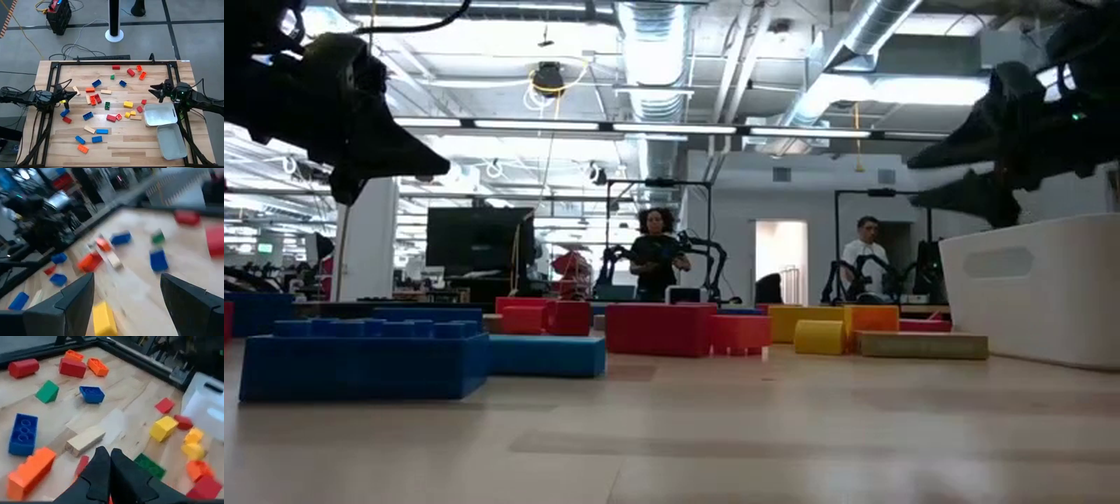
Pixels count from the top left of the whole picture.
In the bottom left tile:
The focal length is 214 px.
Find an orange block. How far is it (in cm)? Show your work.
Location: (31, 473)
Endpoints: (7, 495), (52, 451)
Size in the image = √((52 - 7)² + (495 - 451)²) = 63 px
True size ≈ 7.1 cm
Distance from the camera = focal length · true size / size in the image = 214 · 7.1 / 63 = 24.1 cm
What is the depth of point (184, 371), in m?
0.790
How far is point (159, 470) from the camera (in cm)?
32.1
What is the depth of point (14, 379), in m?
0.426
